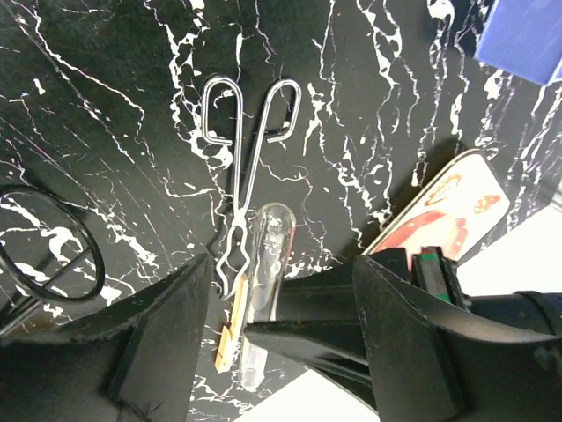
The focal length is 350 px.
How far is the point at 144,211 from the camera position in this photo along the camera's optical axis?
0.267m

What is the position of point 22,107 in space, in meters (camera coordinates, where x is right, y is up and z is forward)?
(-0.143, 0.057, 0.190)

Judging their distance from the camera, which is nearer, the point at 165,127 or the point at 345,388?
the point at 345,388

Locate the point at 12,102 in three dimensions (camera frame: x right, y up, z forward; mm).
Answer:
(-146, 59, 187)

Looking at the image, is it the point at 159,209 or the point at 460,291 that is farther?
the point at 159,209

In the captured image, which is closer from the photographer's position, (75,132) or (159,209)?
(75,132)

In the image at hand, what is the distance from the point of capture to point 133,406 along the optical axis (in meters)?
0.073

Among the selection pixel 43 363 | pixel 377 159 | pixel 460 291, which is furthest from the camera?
pixel 377 159

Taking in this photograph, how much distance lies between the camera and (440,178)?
1.323 ft

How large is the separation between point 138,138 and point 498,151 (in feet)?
1.499

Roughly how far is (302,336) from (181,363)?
0.059 m

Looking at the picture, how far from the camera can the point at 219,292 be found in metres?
0.371

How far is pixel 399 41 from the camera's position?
27.9 centimetres

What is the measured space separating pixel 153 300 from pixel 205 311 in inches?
2.00

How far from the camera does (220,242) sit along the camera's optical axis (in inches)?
12.83

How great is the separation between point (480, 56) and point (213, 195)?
283mm

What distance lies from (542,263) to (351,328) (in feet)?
2.309

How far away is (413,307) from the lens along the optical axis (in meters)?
0.084

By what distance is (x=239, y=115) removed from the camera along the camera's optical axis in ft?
0.823

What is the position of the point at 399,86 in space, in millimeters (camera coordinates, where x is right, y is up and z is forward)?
(107, 112, 309)

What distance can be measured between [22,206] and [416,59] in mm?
322

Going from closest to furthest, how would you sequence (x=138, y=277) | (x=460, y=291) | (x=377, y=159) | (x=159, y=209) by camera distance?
(x=460, y=291)
(x=159, y=209)
(x=138, y=277)
(x=377, y=159)

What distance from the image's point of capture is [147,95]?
21.7 cm
